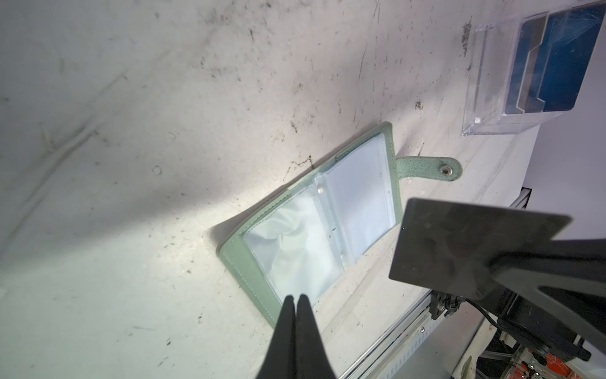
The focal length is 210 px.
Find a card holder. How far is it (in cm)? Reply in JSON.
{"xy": [244, 267], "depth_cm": 14.0}
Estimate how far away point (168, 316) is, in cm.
12.4
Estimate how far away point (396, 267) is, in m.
0.127
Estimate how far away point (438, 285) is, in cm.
12.7
